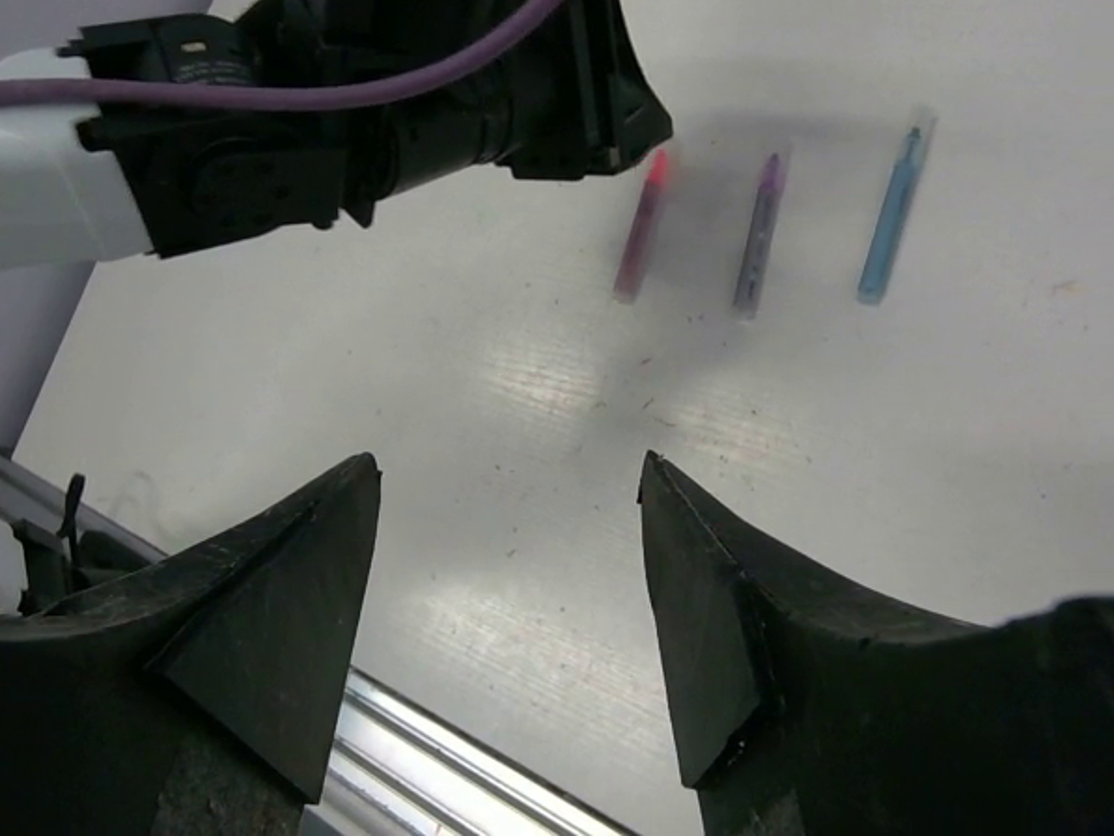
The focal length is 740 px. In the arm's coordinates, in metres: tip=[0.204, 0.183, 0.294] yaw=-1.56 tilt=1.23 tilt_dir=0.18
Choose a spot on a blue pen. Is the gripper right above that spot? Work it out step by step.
Blue pen: at (909, 168)
Spot straight below the gripper: (766, 566)
Error right in the image ≈ 0.101 m
Error up in the image ≈ 0.214 m
Image right, in the arm's axes = (cos(yaw), sin(yaw)) = (cos(-1.56), sin(-1.56)) = (0.011, -1.000)
Image up, in the arm's axes = (-sin(yaw), cos(yaw)) = (1.000, 0.011)
Move = error right · image right + error up · image up = 0.101 · (0.011, -1.000) + 0.214 · (1.000, 0.011) = (0.215, -0.099) m
Target = tip + move = (0.204, 0.183) + (0.215, -0.099) = (0.419, 0.084) m
Distance to move = √(0.215² + (-0.099)²) = 0.237 m
Lined up (within 0.02 m)? 0.237 ≥ 0.02, so no
